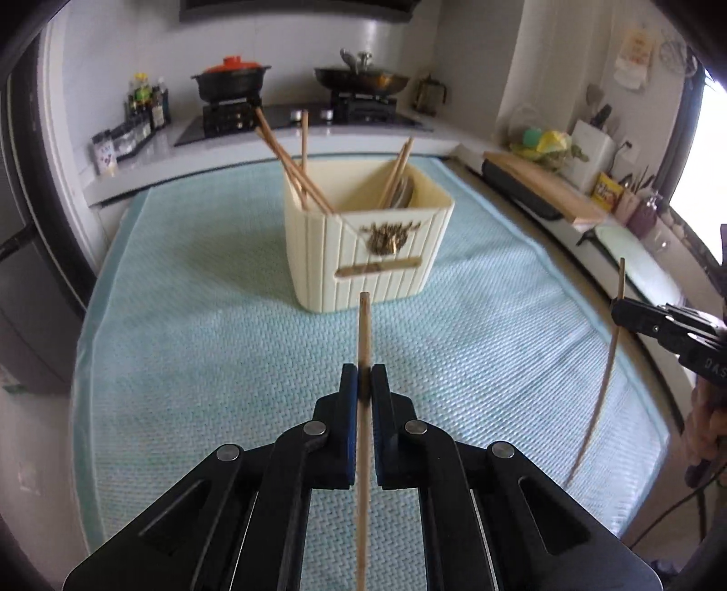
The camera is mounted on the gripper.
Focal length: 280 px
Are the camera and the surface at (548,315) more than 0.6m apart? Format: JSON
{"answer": false}

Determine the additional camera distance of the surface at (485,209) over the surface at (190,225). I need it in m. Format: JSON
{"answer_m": 0.155}

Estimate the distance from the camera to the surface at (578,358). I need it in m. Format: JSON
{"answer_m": 0.306}

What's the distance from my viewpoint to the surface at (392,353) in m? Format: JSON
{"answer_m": 0.288}

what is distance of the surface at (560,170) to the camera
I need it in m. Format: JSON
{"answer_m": 0.742}

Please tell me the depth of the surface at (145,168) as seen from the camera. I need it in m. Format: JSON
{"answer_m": 0.442}

